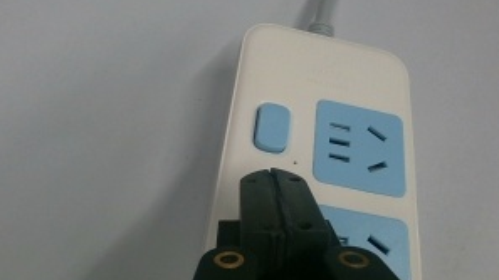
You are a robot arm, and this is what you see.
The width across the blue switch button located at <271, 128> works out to 11 millimeters.
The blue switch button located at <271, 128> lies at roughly 127 millimeters from the camera.
